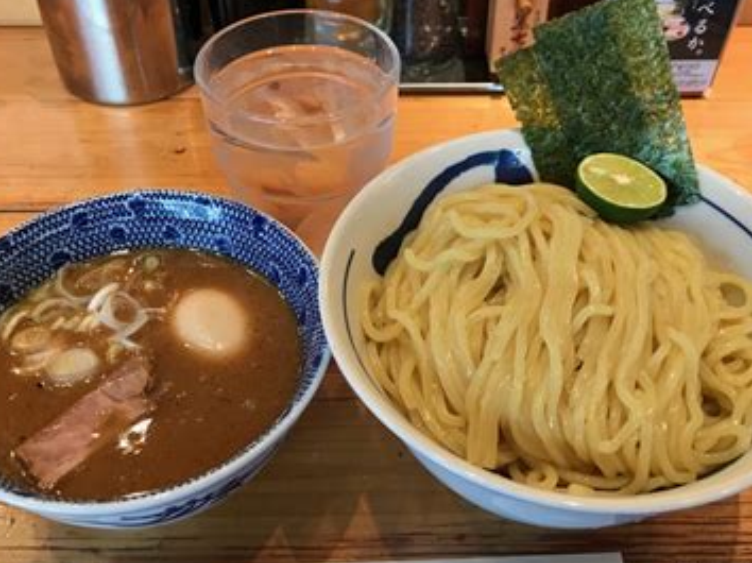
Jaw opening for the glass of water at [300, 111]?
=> ~8.6 cm
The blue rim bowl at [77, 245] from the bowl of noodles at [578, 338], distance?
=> ~20.7 cm
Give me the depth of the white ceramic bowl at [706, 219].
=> ~53.6 cm
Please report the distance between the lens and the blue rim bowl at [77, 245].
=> ~55.3 cm
